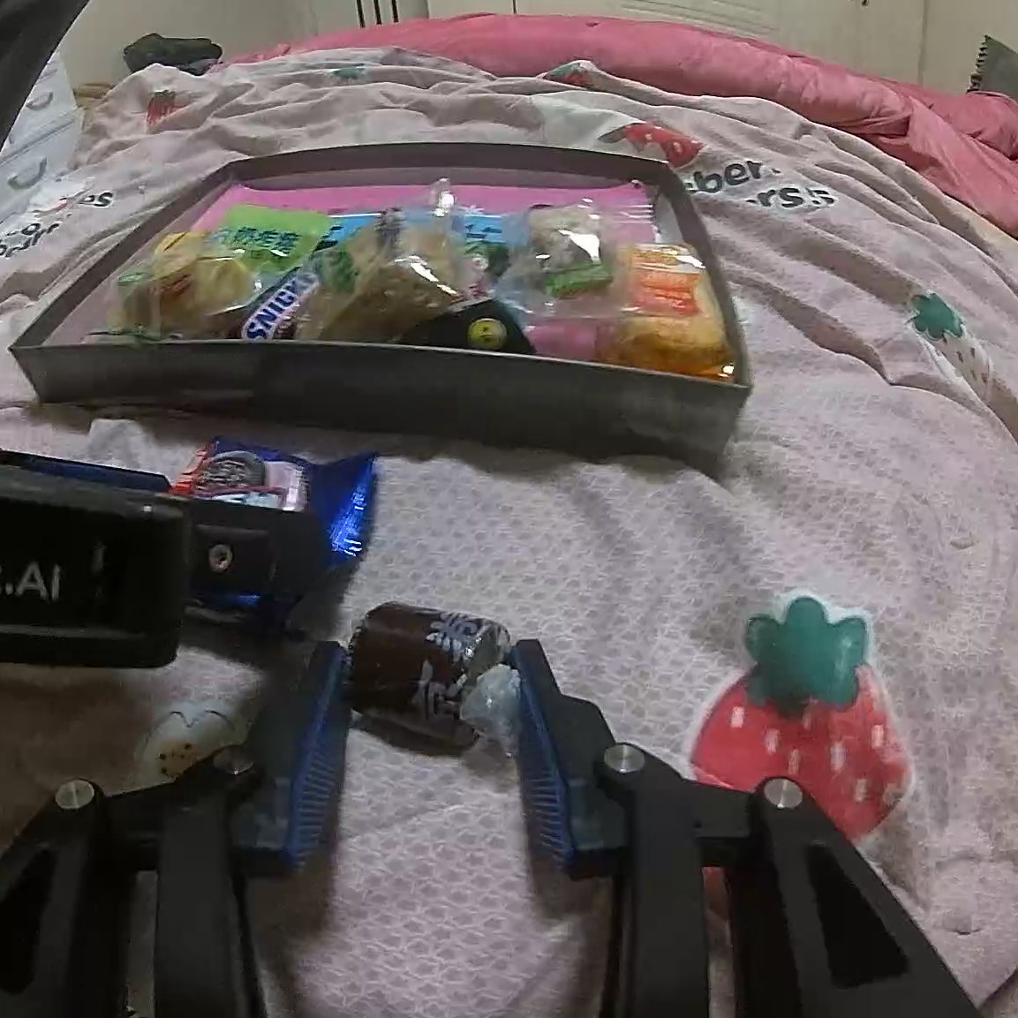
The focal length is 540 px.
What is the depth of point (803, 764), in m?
0.086
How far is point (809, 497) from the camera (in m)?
0.130
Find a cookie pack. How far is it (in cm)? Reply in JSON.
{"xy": [283, 486], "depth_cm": 13.9}
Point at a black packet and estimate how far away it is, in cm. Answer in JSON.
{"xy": [482, 333], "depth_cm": 16.5}
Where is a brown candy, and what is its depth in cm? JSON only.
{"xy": [425, 663], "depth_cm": 10.4}
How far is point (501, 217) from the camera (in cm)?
26.4
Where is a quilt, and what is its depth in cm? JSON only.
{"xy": [833, 517], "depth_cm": 12.2}
